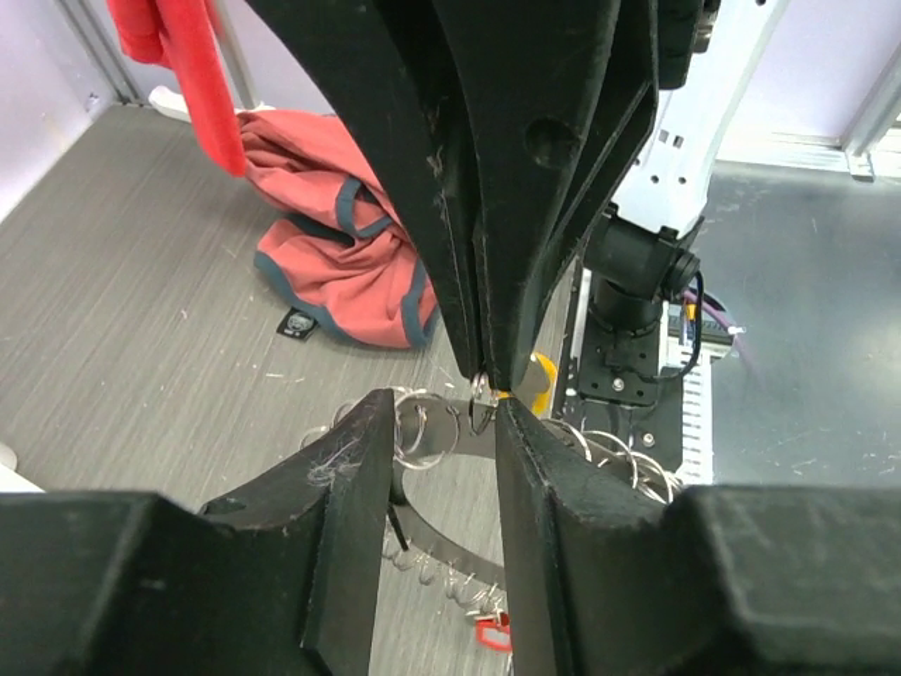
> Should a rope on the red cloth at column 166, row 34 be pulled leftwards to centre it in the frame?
no
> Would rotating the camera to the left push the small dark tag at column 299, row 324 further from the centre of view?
no
